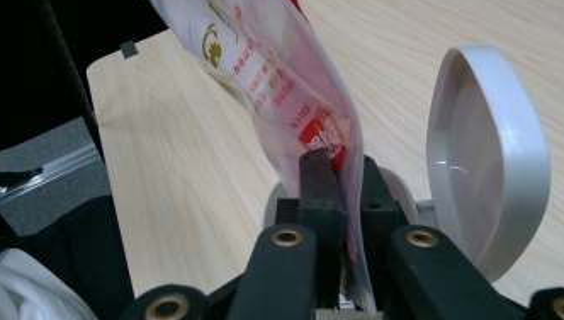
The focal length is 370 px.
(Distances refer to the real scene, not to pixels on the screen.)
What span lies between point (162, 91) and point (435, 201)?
1.264 feet

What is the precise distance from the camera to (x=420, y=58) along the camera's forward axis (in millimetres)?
398

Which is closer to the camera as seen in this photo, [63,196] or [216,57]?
[216,57]

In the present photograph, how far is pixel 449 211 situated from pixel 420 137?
0.608ft

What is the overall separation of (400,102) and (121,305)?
1.125ft

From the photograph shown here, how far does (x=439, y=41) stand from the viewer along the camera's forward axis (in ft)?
1.343

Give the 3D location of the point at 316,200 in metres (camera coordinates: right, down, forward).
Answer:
(0.008, 0.009, 0.082)

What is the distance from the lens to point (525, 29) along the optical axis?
1.285 feet

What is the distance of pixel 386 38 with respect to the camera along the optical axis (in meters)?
0.436

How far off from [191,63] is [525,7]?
417 millimetres

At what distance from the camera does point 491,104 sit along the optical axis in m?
0.100

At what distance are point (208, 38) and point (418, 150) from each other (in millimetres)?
222

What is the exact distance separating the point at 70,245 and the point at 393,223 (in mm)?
430

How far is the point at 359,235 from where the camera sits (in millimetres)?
78

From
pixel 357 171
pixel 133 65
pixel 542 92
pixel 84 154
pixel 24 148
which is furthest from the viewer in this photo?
pixel 24 148

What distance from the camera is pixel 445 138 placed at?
164 mm

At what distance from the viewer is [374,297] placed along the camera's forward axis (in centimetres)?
7.9

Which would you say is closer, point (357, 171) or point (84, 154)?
point (357, 171)

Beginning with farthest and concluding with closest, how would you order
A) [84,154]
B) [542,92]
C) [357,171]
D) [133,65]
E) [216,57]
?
1. [84,154]
2. [133,65]
3. [542,92]
4. [216,57]
5. [357,171]

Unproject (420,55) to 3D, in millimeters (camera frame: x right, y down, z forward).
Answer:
(155, -117, 402)

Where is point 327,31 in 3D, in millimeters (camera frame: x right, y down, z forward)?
(59, -166, 472)

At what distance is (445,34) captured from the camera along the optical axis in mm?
416
